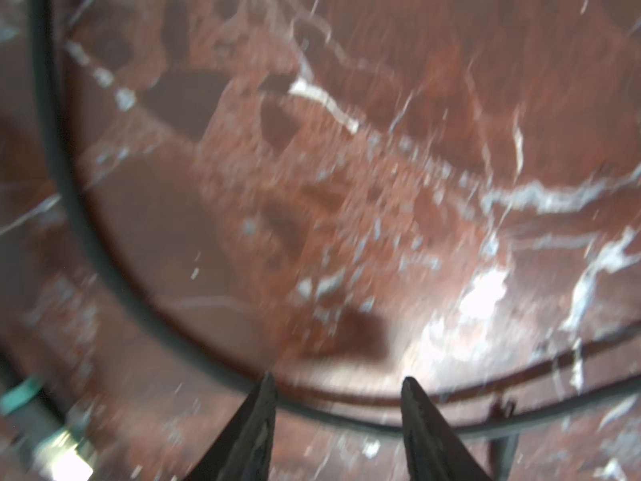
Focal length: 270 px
(1) Could you work out the distance between the spot at (236, 218) and the spot at (369, 70)? I need it in cm.
Solution: 6.9 cm
(2) Can you tell how far the spot at (369, 70) is from the camera? I need it in cm.
Solution: 9.4 cm
(3) distance camera the spot at (636, 408)
I need it in cm.
Solution: 10.7 cm
(4) Give me the direct distance from the spot at (376, 338) to the spot at (341, 358). I need it in cm.
Solution: 1.6 cm
(5) What is the direct line distance between the spot at (335, 359) and the spot at (315, 207)? I need it in cm.
Solution: 5.8 cm
